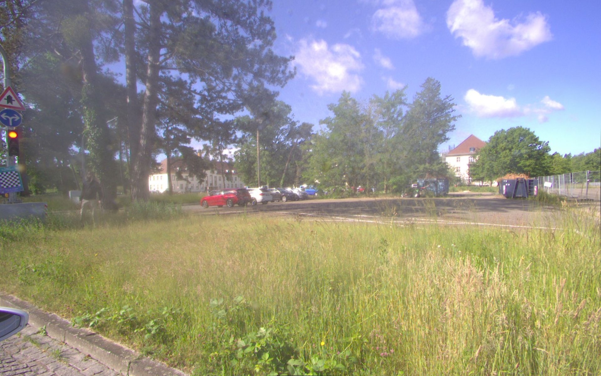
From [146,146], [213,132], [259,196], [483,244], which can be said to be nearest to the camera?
[483,244]

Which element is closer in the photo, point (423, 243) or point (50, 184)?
point (423, 243)

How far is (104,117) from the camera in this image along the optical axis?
1332 cm

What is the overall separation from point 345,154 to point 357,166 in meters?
3.17

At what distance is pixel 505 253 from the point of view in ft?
13.7

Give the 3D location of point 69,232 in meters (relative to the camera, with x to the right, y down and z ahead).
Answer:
(-6.03, 0.98, 8.02)

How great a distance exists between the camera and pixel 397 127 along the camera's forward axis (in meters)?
28.5

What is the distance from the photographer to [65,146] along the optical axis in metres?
37.3

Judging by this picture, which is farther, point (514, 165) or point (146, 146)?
point (514, 165)

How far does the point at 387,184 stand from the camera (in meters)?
30.1

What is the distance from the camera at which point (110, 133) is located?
13587 millimetres

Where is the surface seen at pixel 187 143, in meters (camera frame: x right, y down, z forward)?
(-15.75, -6.75, 42.76)

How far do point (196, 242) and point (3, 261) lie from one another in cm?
391

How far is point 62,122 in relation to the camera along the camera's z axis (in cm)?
3430

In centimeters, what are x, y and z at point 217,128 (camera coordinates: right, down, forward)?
(-543, -408, 2003)

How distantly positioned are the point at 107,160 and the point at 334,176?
73.8 feet

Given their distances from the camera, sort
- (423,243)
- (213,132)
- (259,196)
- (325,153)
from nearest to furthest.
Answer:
(423,243) < (213,132) < (259,196) < (325,153)

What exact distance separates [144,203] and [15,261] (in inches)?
205

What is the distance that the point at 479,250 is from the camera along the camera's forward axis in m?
4.17

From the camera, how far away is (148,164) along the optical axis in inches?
543

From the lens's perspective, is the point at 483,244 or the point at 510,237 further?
the point at 510,237

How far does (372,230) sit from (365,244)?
1889 mm

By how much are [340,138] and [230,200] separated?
1235cm
